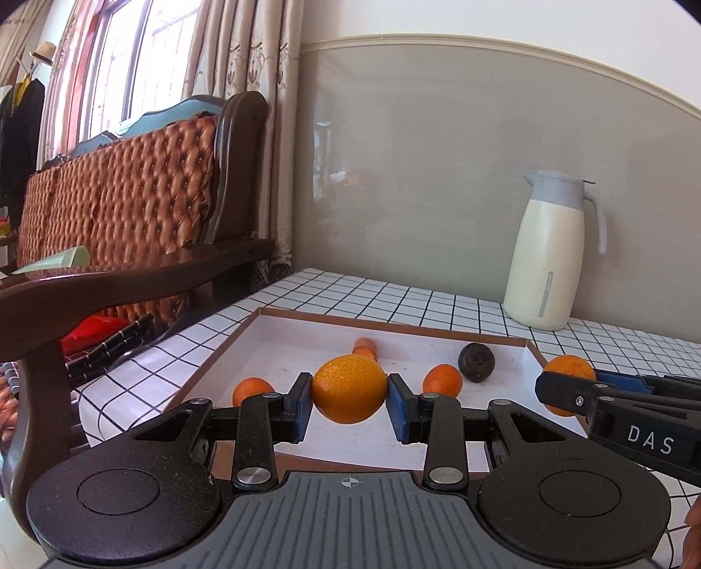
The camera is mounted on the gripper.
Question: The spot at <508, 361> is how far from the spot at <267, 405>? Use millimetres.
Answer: 340 mm.

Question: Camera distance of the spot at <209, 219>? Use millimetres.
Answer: 597 mm.

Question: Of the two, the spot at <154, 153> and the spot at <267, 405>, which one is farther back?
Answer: The spot at <154, 153>.

